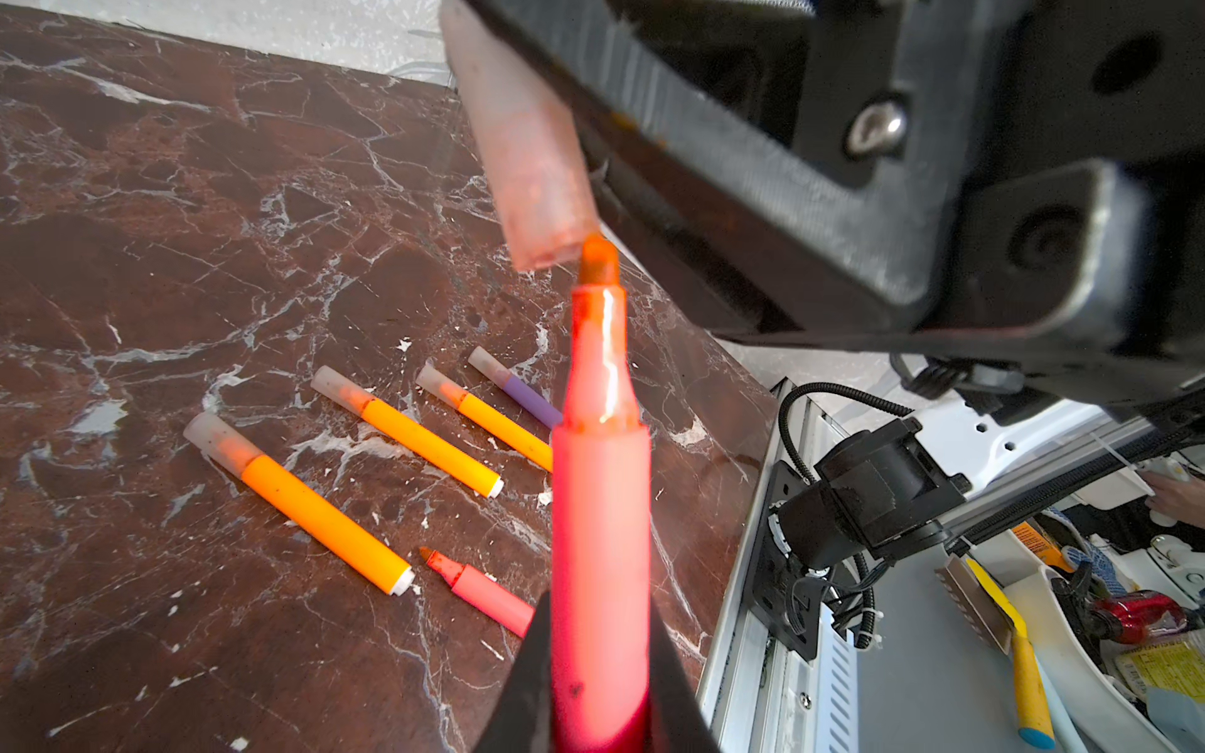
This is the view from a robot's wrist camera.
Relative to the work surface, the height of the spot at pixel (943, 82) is 269 mm.
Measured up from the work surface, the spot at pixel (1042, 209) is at 264 mm.
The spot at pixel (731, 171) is 247 mm above the work surface.
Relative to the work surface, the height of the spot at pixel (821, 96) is 260 mm.
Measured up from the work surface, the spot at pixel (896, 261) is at 250 mm.
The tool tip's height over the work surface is 167 mm.
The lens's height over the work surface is 256 mm.
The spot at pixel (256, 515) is 0 mm above the work surface.
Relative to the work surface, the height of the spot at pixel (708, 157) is 246 mm.
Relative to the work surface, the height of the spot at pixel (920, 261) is 252 mm.
